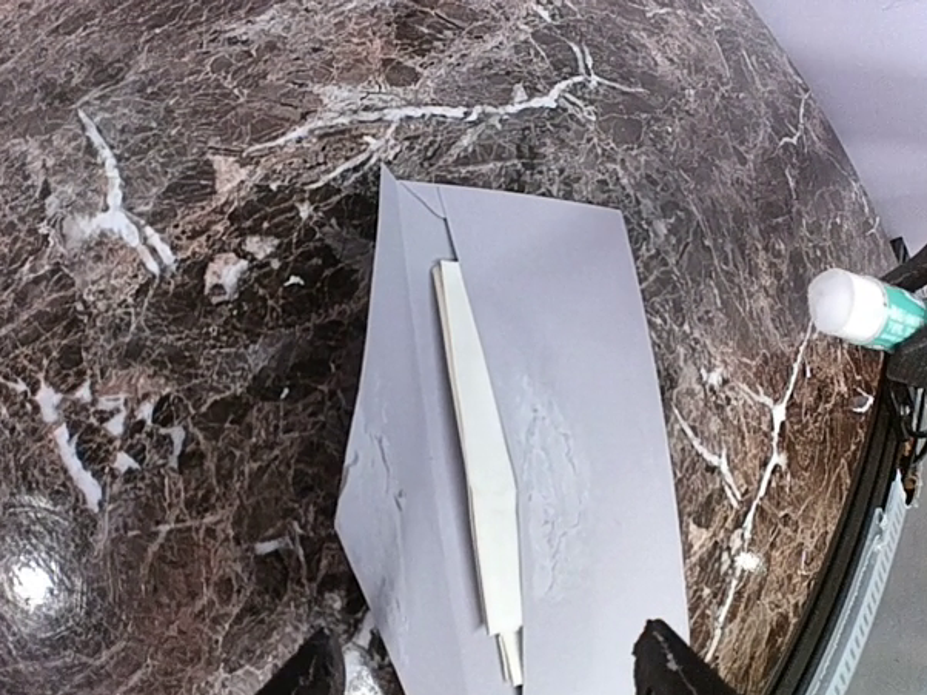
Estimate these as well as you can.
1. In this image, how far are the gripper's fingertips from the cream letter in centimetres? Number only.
8.5
